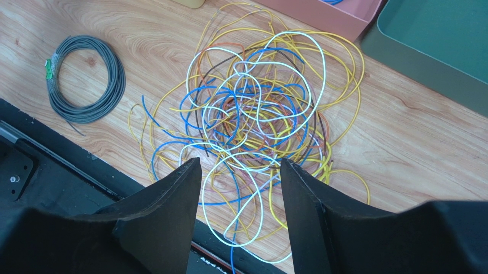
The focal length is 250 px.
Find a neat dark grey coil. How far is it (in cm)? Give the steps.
Position in the image: (77, 114)
Endpoints: (77, 123), (95, 37)
Size in the image = √((95 - 77)² + (123 - 37)²) = 88 px
Physical size ≈ 12.2 cm
Distance from the camera = focal length · physical size / size in the image = 250 · 12.2 / 88 = 34.7 cm
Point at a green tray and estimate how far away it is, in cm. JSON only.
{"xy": [426, 39], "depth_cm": 28.2}
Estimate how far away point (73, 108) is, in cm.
34.3
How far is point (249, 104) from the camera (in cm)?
30.0
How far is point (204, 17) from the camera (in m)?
0.325
